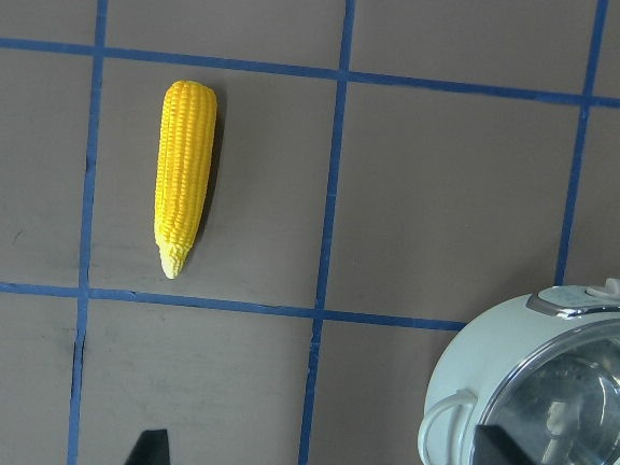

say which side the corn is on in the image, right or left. Left
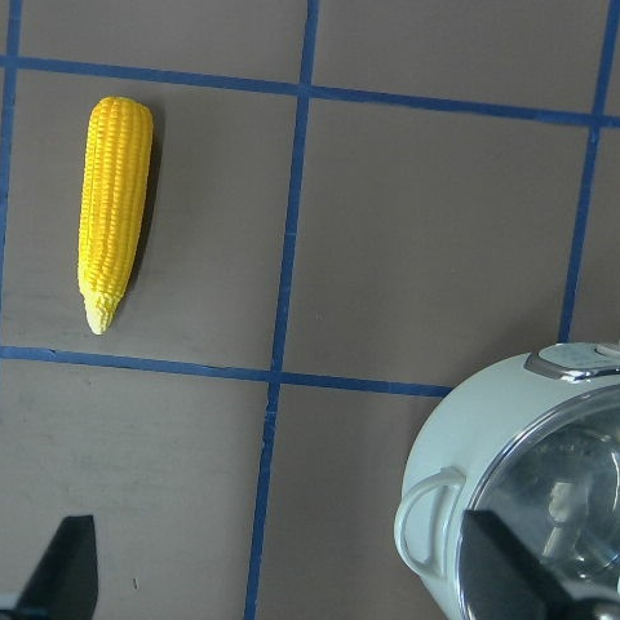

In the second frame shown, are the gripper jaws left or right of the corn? Right
